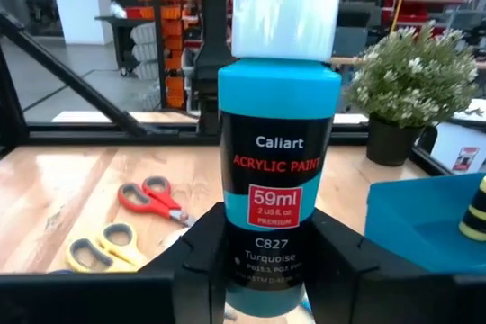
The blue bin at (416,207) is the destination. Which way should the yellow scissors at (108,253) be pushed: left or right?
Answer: Right.
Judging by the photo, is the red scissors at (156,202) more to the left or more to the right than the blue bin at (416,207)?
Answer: Left.
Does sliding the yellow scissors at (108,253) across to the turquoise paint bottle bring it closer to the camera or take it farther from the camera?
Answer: Closer.
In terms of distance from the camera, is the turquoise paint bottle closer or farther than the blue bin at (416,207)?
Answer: Closer.
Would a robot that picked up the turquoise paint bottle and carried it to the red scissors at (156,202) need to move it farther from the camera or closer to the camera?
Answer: Farther.
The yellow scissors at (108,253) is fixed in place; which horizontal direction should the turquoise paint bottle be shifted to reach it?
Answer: Left.
